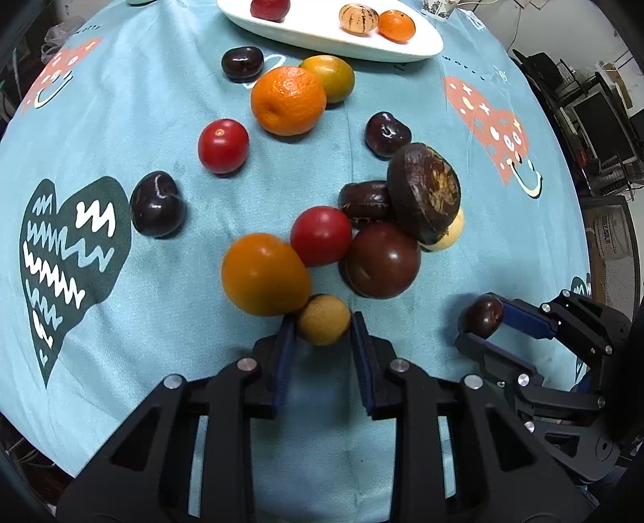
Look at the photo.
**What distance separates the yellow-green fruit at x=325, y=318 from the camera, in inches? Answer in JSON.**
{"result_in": 4.4}

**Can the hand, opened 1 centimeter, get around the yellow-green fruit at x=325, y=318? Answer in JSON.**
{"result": false}

